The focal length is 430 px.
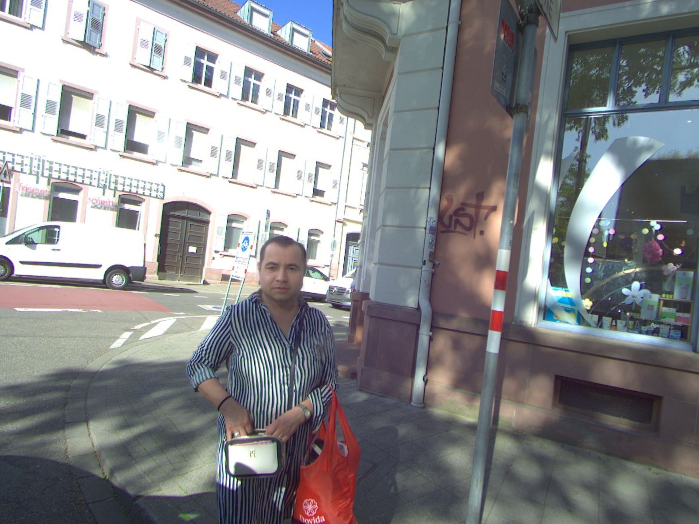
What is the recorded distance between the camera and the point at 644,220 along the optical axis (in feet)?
41.3

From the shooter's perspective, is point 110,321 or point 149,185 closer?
point 110,321

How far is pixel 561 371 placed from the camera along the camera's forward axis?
3.71 meters

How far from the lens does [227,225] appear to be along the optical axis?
21.6m

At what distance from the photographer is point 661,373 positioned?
337cm

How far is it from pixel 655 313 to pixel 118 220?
773 inches

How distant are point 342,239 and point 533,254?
21.7 meters

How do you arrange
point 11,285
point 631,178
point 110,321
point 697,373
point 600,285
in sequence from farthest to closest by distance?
1. point 11,285
2. point 110,321
3. point 600,285
4. point 631,178
5. point 697,373

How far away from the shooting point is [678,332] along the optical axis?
365 cm

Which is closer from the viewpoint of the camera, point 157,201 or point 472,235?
point 472,235

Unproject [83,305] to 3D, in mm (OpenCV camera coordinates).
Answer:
(-5974, 943, 9741)

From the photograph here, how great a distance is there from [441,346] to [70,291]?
466 inches

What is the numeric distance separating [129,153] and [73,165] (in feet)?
7.30

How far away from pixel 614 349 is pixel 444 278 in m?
1.58

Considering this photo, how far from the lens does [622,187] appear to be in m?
3.78

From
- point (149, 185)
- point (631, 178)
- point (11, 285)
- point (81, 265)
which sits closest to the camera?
point (631, 178)

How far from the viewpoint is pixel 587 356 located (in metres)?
3.62

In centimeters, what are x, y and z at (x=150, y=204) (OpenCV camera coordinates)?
(-879, -247, 1926)

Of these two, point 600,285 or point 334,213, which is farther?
point 334,213

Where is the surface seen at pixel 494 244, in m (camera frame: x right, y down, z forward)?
(1.40, -0.16, 4.15)

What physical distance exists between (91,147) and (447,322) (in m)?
18.5

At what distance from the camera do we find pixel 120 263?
13.8 metres

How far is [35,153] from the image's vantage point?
16.7m
